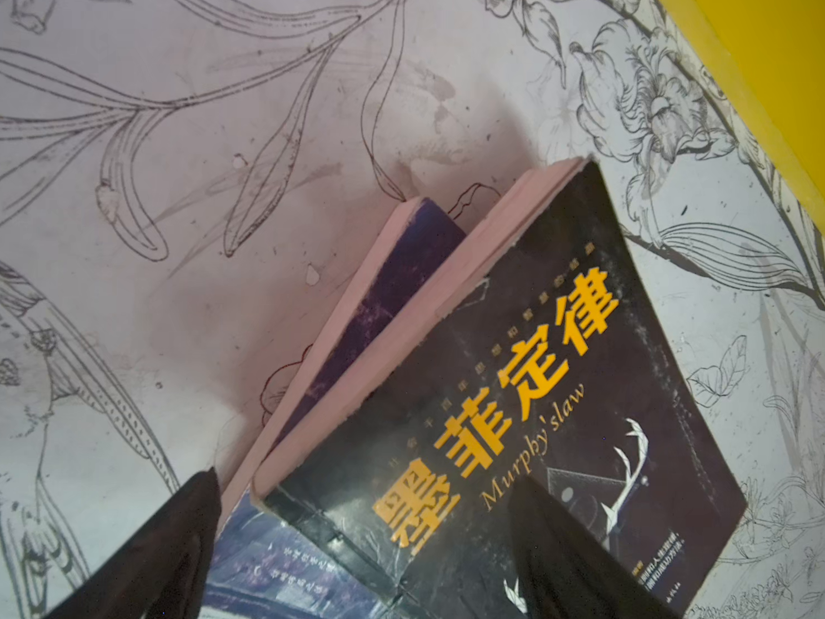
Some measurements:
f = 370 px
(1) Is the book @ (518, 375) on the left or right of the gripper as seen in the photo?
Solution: Right!
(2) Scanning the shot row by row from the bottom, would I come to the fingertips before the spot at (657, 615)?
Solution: No.
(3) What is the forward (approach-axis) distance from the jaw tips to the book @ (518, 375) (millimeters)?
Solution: About 45 millimeters along the axis.
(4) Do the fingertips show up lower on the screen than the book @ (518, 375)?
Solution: Yes.
